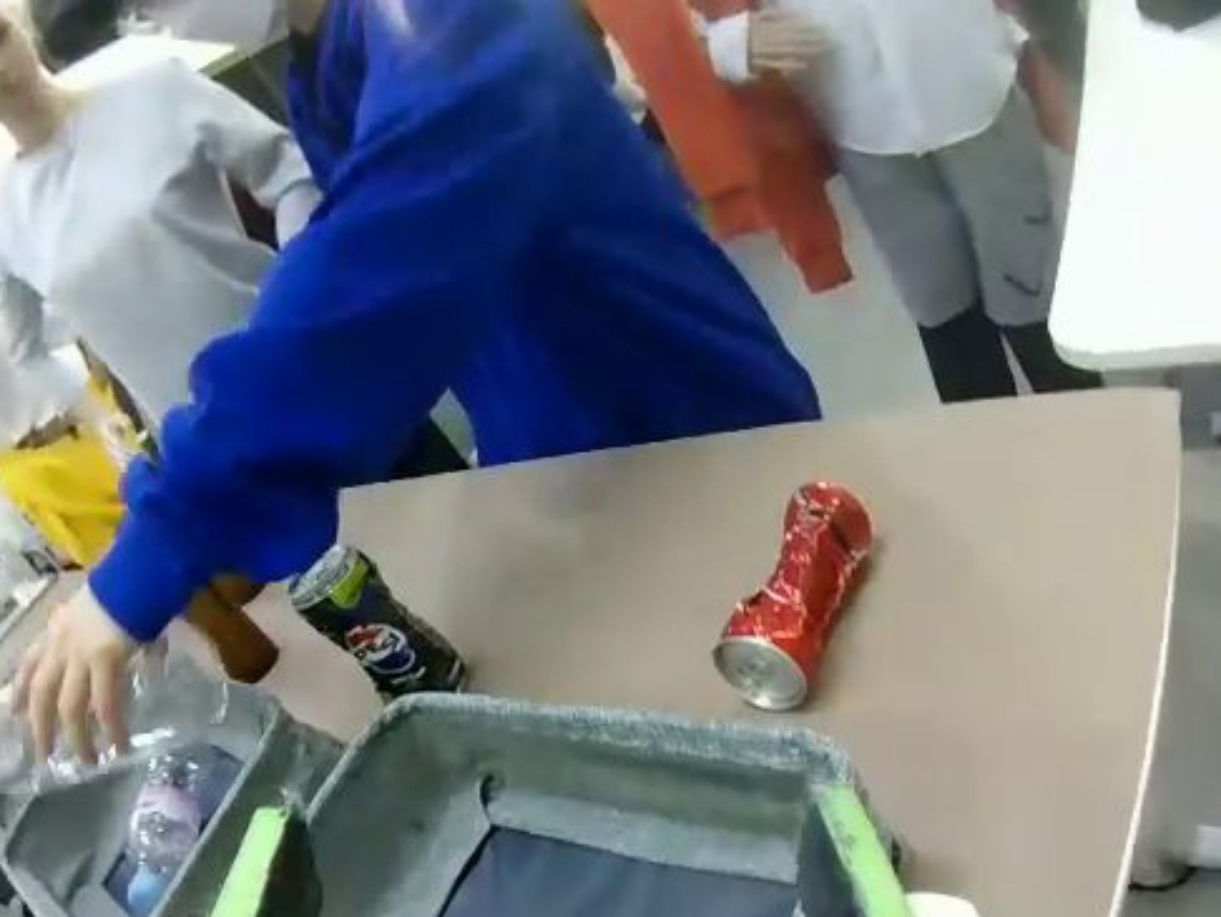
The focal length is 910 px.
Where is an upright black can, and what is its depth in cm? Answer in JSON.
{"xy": [375, 624], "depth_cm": 58.9}
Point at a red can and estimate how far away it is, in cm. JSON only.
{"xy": [795, 601], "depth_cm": 44.8}
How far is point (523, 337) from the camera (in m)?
0.799
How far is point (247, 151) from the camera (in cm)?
102.4
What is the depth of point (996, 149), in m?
1.074
